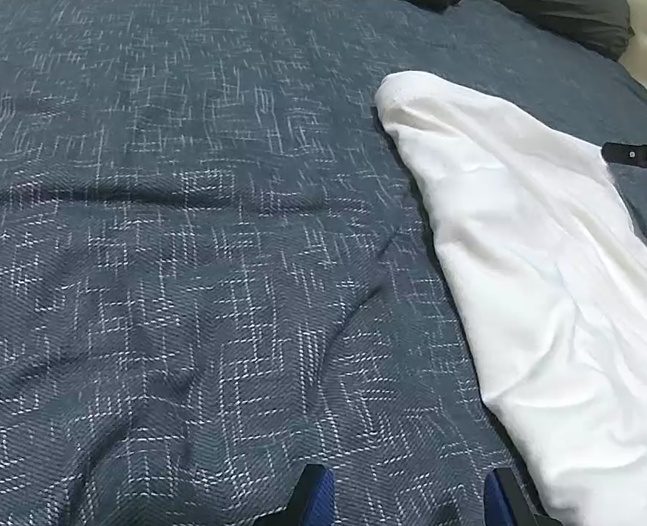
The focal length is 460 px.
What's the difference between how far the point at (610, 310) is and how far the point at (128, 138) is from the camera? Measure in centimeters. 3 cm
Could you estimate how much farther the point at (396, 188) is from the camera than the point at (101, 292)? Measure in centimeters. 9 cm
Looking at this photo, what's the depth of the point at (153, 499)? Measure in centimeters. 11 cm
distance from camera to the point at (99, 110)? Measure in centimeters. 20 cm
please estimate depth for the point at (195, 123)
Measure in centimeters. 21 cm
